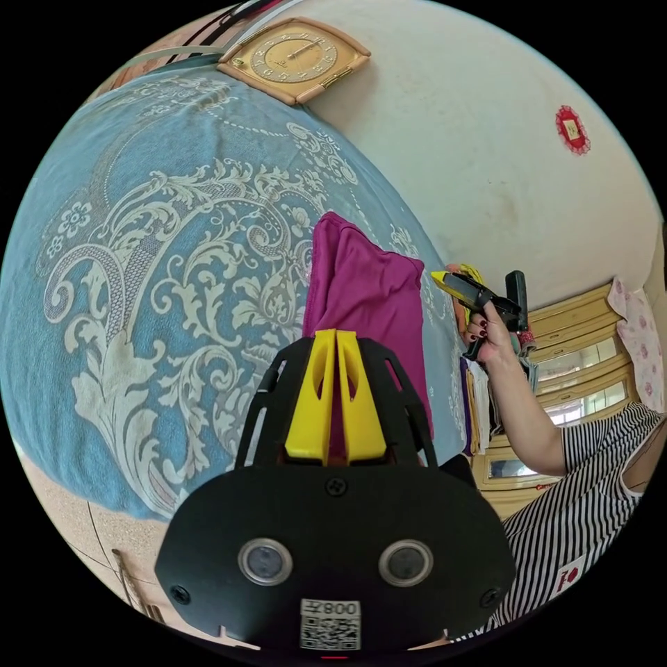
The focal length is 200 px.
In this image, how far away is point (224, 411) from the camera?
0.429 feet

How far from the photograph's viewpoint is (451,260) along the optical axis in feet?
3.54

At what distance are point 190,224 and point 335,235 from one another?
0.20m

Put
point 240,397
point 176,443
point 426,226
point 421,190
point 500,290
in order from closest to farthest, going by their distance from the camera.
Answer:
point 176,443
point 240,397
point 421,190
point 426,226
point 500,290

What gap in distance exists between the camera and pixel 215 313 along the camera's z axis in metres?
0.14

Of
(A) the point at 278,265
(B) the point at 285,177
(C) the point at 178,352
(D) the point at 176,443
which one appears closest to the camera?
(D) the point at 176,443

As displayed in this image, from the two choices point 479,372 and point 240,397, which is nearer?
point 240,397

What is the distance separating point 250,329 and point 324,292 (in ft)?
0.34

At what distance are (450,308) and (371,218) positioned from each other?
677 mm

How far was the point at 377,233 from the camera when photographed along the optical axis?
0.44 m

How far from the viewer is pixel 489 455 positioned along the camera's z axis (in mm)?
1221

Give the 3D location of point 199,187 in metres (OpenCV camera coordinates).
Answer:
(-0.155, -0.172, 0.146)

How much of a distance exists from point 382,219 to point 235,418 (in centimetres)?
58.6

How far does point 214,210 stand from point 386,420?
0.795ft

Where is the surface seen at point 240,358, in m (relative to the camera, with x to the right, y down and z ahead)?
(-0.081, 0.016, 0.153)

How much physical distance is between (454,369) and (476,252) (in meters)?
0.86

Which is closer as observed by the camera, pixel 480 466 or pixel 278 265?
pixel 278 265

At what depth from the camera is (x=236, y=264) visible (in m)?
0.17

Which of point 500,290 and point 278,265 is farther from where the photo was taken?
point 500,290

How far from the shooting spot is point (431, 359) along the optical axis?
1.609 ft

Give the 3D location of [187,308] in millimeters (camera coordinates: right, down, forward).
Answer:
(-118, -25, 129)

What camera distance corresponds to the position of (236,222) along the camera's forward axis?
176 millimetres

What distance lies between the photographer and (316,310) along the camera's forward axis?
22.6 centimetres
